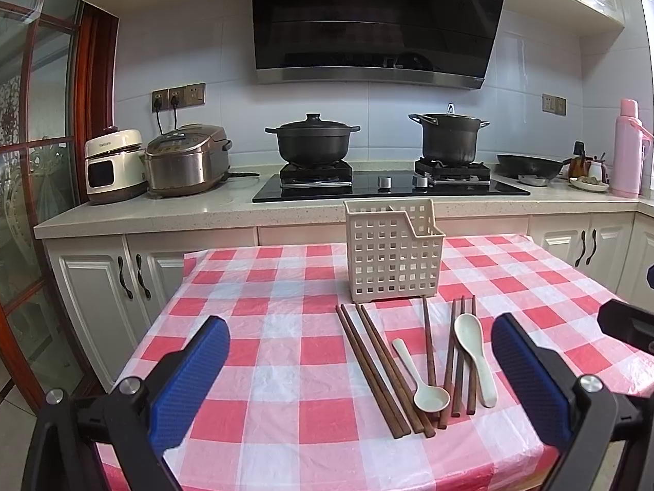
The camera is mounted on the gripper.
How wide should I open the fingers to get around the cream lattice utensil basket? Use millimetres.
144 mm
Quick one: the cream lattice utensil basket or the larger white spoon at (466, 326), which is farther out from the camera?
The cream lattice utensil basket
